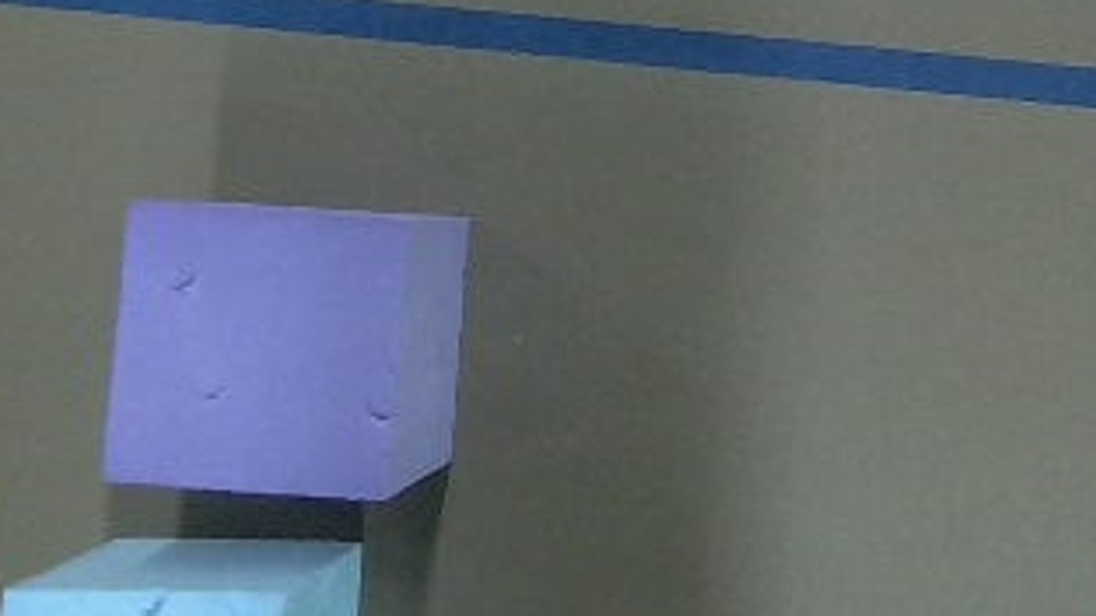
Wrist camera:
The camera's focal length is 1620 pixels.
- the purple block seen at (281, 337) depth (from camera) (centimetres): 34.3
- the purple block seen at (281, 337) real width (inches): 3.0
